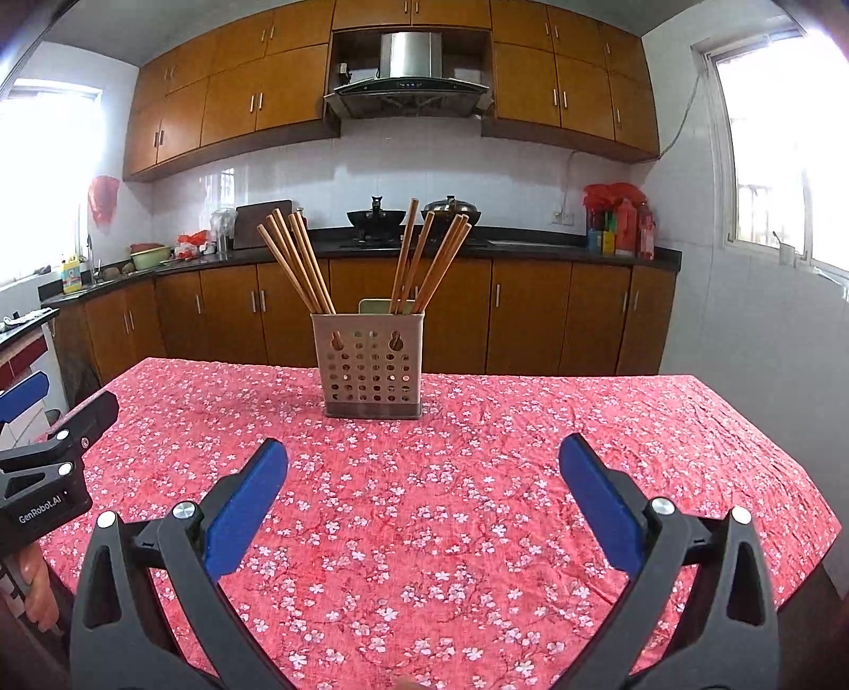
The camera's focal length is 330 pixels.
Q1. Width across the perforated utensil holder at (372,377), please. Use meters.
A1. Around 0.126 m.

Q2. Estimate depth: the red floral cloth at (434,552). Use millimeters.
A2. Around 228 mm.

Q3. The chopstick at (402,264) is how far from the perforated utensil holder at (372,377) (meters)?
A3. Around 0.143 m.

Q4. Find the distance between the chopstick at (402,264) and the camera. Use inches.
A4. Around 13.3 in.

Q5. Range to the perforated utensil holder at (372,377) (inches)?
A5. Around 15.6 in.

